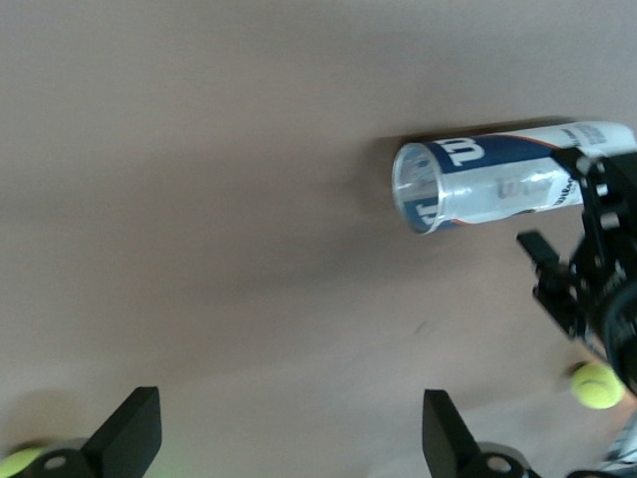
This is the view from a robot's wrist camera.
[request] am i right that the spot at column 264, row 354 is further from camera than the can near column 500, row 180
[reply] Yes
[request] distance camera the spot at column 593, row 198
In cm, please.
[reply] 29.9 cm
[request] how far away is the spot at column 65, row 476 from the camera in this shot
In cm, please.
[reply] 9.8 cm
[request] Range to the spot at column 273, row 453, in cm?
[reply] 54.5 cm
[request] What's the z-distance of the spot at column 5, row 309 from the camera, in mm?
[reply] 345 mm
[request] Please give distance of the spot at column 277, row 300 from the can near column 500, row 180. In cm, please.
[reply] 22.4 cm
